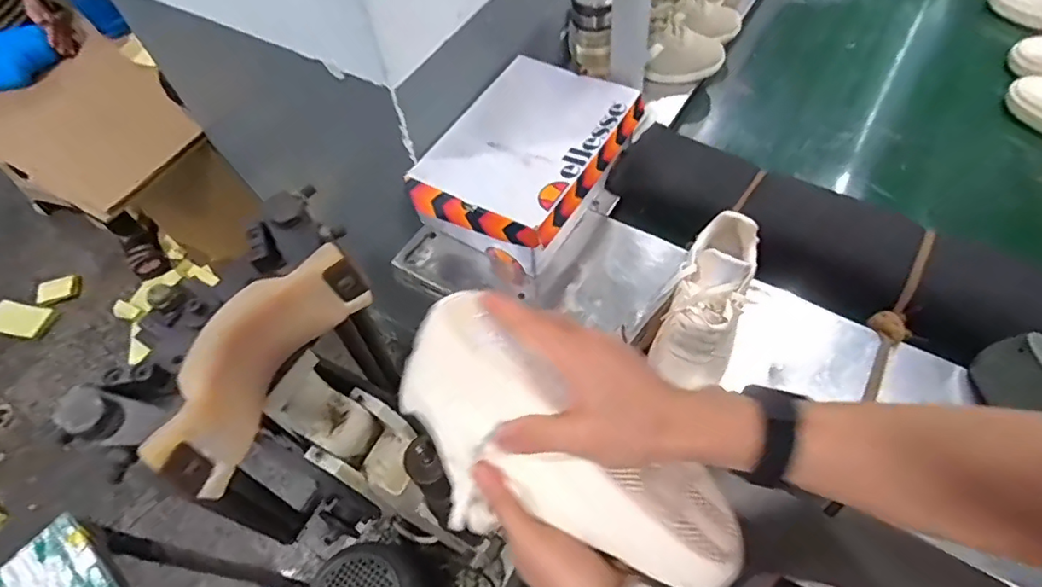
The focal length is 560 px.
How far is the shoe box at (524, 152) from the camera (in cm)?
85.9
